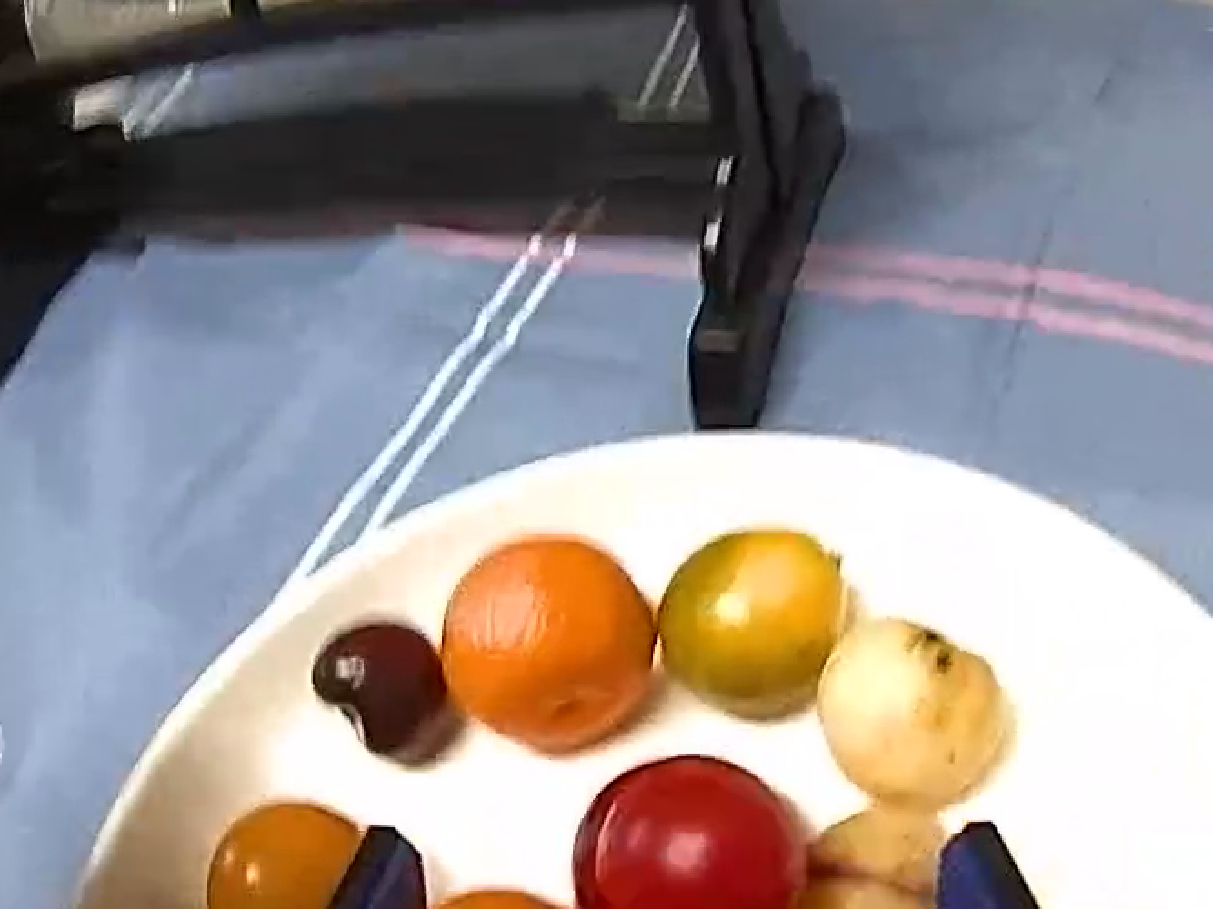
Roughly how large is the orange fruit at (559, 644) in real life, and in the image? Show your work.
Physical size ≈ 4.5 cm
Opposite edges: (448, 604), (649, 677)
Size in pixels = √((649 - 448)² + (677 - 604)²) = 214 px
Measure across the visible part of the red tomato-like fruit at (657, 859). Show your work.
Physical size ≈ 4.2 cm
Opposite edges: (573, 862), (804, 854)
Size in pixels = √((804 - 573)² + (862 - 854)²) = 231 px
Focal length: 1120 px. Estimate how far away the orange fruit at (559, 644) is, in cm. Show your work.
Distance from the camera = focal length × physical size / size in pixels = 1120 × 4.5 / 214 = 23.6 cm
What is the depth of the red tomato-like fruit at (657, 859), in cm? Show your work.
Distance from the camera = focal length × physical size / size in pixels = 1120 × 4.2 / 231 = 20.4 cm
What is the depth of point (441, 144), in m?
0.35
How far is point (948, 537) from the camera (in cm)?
23.8
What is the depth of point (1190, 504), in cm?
24.8
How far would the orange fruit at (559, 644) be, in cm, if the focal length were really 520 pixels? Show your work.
Distance from the camera = focal length × physical size / size in pixels = 520 × 4.5 / 214 = 10.9 cm
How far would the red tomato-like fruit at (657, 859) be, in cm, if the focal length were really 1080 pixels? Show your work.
Distance from the camera = focal length × physical size / size in pixels = 1080 × 4.2 / 231 = 19.6 cm
